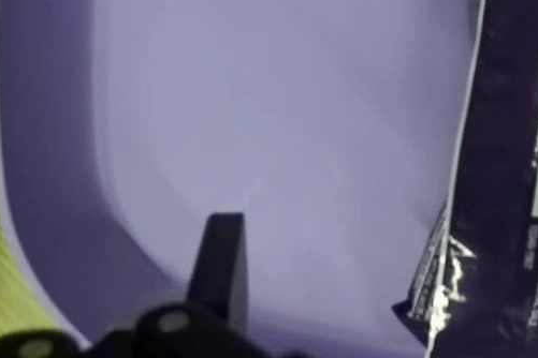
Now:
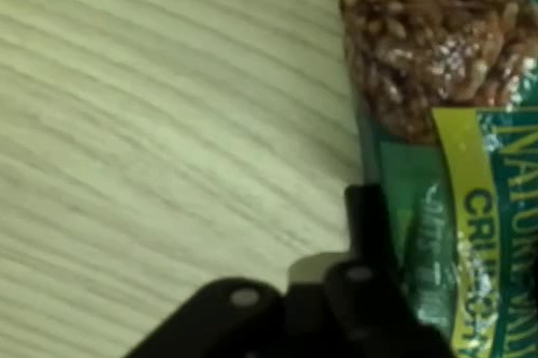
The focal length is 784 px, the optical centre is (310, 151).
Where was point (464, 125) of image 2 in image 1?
out of view
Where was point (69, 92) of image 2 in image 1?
out of view
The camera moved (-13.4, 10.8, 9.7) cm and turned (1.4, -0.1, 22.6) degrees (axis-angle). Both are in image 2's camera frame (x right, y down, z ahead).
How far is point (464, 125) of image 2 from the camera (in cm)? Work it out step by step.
In image 1: out of view, so can't triangulate
Estimated depth ≈ 13.7 cm
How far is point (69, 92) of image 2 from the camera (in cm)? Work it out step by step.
In image 1: out of view, so can't triangulate
Estimated depth ≈ 18.0 cm
